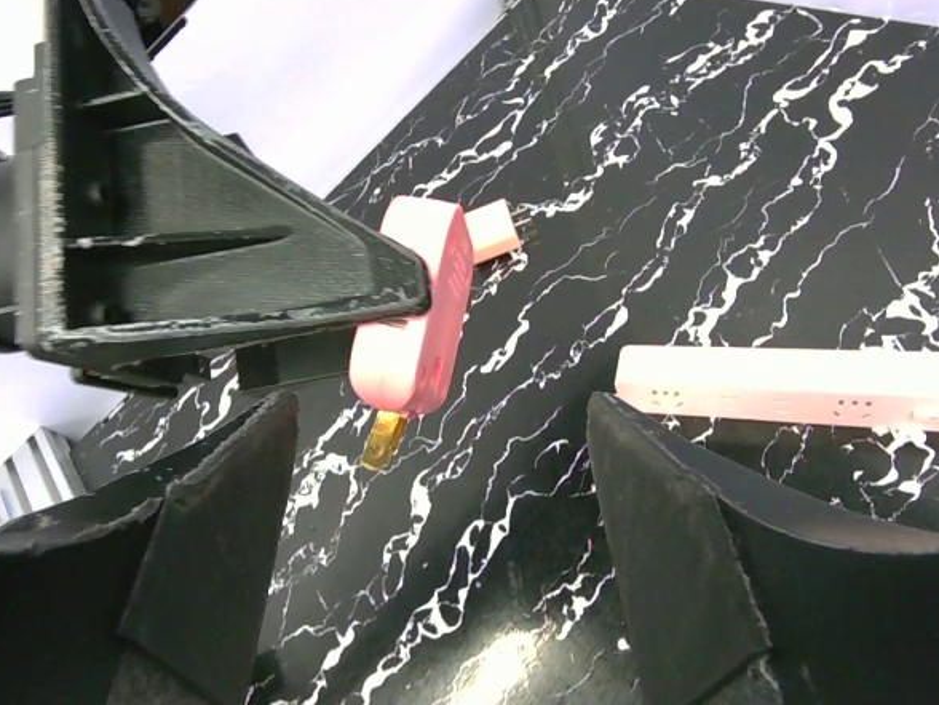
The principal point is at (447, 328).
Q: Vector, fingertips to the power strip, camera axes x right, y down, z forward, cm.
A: [22.0, 1.3, 17.9]
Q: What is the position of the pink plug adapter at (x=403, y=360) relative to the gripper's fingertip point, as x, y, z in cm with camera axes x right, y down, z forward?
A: [-0.9, -1.2, -0.1]
